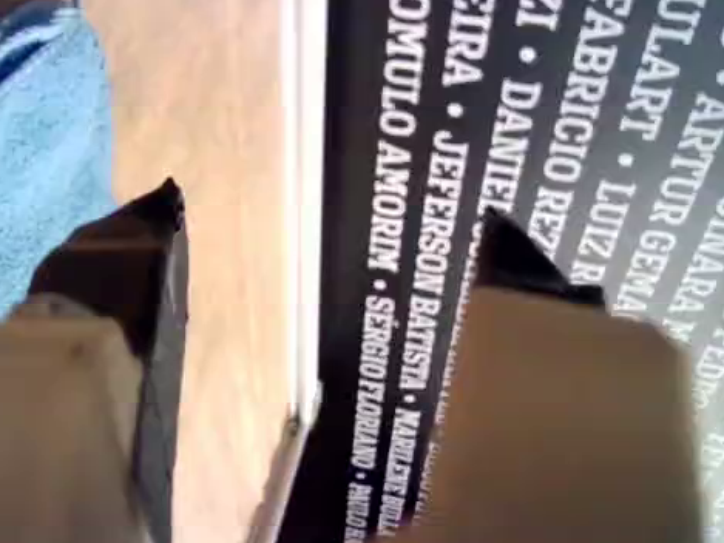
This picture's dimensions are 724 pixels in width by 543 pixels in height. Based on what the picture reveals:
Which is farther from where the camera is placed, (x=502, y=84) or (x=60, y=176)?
(x=502, y=84)

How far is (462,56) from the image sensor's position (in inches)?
23.35

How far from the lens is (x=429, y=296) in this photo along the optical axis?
0.78 metres

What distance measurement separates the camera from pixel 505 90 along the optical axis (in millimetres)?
607

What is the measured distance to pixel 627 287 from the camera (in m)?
0.72

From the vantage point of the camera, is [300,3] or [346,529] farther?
[346,529]

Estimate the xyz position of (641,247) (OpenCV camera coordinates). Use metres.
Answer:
(0.230, -0.020, 0.691)

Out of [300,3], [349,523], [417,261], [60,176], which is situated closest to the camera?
[60,176]

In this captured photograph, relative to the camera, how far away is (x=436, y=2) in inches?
22.31

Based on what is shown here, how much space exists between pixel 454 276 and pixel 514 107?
19.1cm

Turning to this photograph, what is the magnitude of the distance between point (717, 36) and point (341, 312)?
41.6 cm

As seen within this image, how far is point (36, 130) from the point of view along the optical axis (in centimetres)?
21.3

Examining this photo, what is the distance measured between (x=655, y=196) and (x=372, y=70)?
24.1 cm

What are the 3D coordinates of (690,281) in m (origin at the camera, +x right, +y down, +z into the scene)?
(0.276, 0.008, 0.708)

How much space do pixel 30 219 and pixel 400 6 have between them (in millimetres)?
405

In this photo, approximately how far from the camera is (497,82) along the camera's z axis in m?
0.60

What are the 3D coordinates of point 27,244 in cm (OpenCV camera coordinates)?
(-9.8, -0.8, 23.0)

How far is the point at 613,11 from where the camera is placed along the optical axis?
55.3cm

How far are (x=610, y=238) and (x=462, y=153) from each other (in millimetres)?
146

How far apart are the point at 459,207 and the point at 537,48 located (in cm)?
15.9

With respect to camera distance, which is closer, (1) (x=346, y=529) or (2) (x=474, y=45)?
(2) (x=474, y=45)

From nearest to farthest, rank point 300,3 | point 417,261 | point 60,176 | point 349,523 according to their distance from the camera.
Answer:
point 60,176 → point 300,3 → point 417,261 → point 349,523

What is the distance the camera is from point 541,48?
579mm
